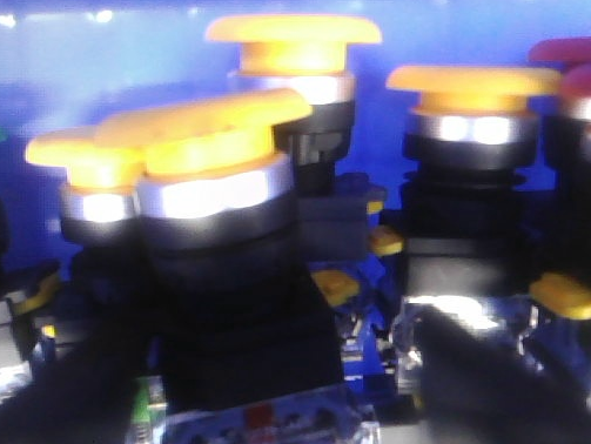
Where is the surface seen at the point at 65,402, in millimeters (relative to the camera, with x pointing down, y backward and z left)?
(25, -80, 32)

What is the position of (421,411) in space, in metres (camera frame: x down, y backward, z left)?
(0.046, -0.143, -0.031)

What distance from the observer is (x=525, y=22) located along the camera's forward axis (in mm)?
157

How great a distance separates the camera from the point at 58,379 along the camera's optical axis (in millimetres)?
85

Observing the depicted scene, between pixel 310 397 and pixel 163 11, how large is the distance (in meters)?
0.106

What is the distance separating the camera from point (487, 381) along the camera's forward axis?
0.284 ft

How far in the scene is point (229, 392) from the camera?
0.333 ft

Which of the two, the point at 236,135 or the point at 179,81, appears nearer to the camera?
the point at 236,135

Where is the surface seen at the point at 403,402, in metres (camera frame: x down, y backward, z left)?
(0.045, -0.146, -0.027)

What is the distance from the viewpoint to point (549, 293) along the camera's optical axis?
4.48 inches

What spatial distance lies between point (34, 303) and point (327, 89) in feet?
0.264

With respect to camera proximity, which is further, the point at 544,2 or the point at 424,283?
the point at 544,2

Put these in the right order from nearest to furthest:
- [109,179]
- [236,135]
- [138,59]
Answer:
1. [236,135]
2. [109,179]
3. [138,59]

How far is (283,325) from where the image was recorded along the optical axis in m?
0.101

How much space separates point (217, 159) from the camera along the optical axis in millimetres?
94

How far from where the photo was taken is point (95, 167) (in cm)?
11.7

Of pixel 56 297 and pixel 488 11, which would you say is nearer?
pixel 56 297

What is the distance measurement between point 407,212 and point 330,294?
0.031m

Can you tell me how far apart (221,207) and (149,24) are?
8.0 cm

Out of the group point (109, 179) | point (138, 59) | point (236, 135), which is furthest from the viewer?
point (138, 59)

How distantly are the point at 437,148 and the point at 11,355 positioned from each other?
104 mm

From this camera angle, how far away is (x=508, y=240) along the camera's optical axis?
0.428 feet

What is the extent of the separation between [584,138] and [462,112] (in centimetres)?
2.4
